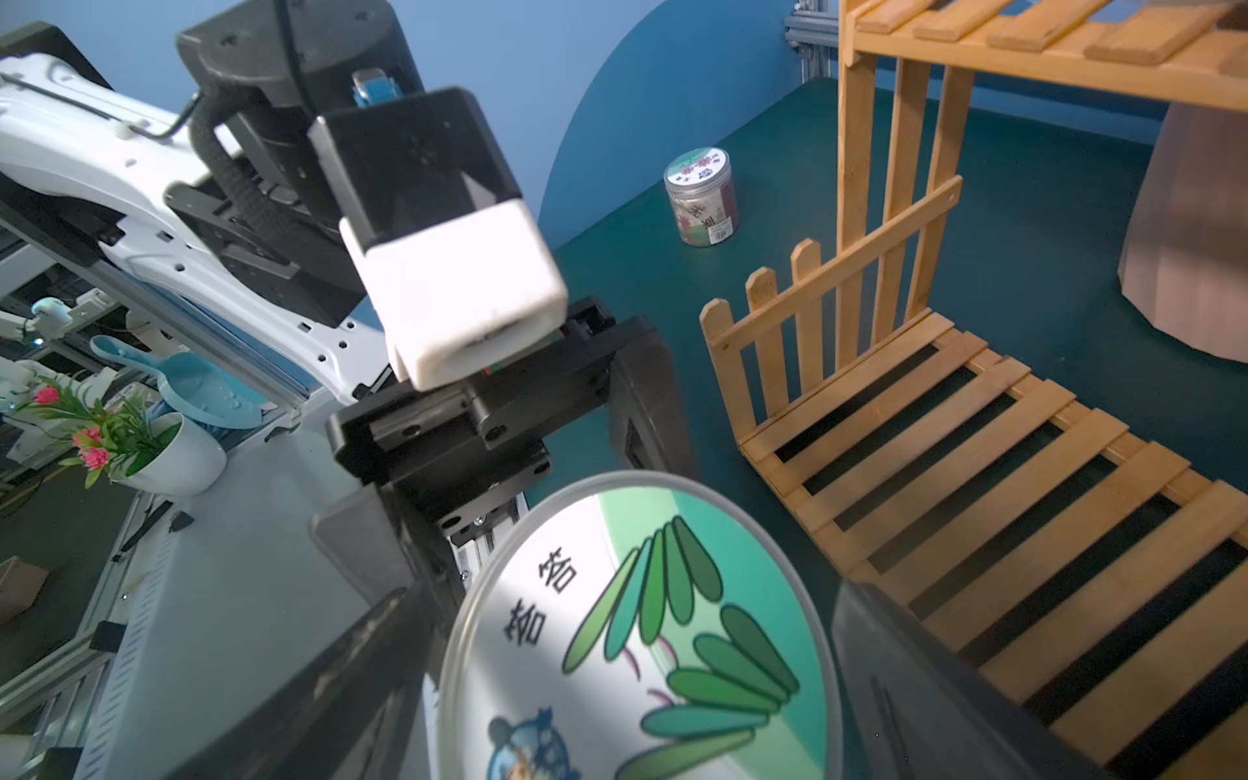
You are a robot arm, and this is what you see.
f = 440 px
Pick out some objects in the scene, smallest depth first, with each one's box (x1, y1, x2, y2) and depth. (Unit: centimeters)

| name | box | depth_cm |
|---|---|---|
| wooden slatted shelf | [738, 310, 1248, 778] | 37.6 |
| white flower pot | [117, 413, 227, 497] | 62.1 |
| light blue plastic dustpan | [90, 335, 266, 429] | 67.7 |

